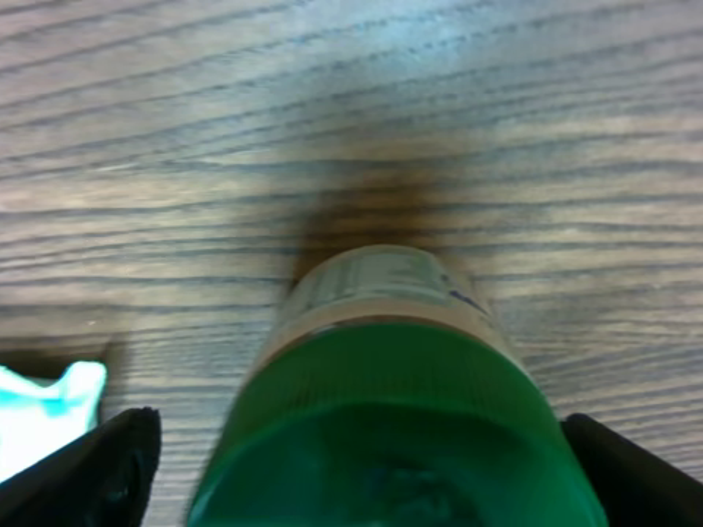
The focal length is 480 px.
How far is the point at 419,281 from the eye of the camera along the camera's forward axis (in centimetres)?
10.8

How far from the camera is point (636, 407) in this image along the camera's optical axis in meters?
0.153

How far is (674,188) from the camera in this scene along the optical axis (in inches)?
5.27

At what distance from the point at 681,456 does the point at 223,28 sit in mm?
197

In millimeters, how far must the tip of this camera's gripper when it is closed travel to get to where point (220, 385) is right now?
79

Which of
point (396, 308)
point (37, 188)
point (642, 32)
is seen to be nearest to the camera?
point (396, 308)

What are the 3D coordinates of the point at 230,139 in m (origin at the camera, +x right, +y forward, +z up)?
(-0.035, 0.137, 0.036)

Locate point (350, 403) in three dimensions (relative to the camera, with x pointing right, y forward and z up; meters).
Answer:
(0.000, 0.064, -0.019)

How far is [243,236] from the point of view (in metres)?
0.145

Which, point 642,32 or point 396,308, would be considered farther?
point 642,32

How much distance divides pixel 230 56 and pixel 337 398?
10.5cm

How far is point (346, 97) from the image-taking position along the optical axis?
13.2 centimetres

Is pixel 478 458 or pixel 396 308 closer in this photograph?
pixel 478 458

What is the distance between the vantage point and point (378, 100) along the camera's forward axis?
132mm

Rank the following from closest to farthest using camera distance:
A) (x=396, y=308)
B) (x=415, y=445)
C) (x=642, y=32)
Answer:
(x=415, y=445), (x=396, y=308), (x=642, y=32)

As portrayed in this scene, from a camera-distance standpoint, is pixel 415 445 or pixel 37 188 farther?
pixel 37 188

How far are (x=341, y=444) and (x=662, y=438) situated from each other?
0.145 m

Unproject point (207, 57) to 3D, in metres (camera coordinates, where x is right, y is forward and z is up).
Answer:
(-0.040, 0.131, 0.057)

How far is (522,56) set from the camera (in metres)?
0.127

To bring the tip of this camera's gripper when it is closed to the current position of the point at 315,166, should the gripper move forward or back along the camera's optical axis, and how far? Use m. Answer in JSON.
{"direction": "forward", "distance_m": 0.043}

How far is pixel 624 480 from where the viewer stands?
0.230 ft

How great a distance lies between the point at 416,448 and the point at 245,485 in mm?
24

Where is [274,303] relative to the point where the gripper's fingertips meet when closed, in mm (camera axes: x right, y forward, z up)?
(-25, 55, 22)

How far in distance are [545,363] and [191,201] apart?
0.399 ft

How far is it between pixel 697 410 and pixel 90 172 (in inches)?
8.11

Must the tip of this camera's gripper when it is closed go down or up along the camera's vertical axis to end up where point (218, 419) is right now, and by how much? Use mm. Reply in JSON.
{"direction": "down", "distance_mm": 19}

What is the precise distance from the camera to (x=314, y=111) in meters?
0.134
